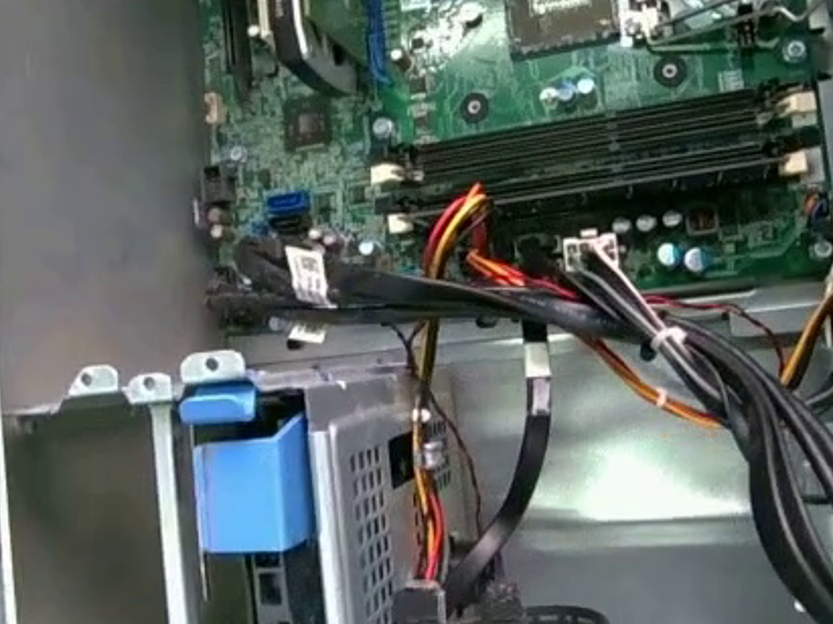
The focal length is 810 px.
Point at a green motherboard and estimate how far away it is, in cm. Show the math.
Location: (509, 5)
Edge pixels: (203, 53), (819, 53)
Span in the image = 819 - 203 = 616 px
Physical span ≈ 24.7 cm
Depth = focal length · physical span / span in the image = 810 · 24.7 / 616 = 32.5 cm
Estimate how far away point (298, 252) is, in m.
0.253
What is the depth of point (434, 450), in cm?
26.1
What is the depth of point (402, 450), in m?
0.256
